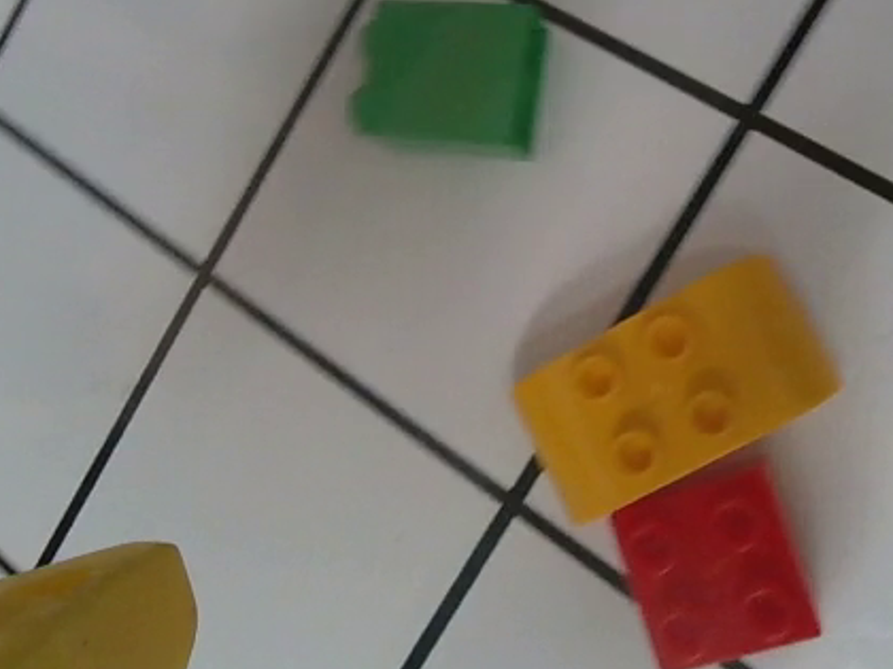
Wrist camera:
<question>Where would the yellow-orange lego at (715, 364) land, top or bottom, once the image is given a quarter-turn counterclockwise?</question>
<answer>top</answer>
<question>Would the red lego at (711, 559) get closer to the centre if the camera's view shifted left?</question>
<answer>no</answer>
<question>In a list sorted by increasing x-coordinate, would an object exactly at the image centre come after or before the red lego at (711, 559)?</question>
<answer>before</answer>
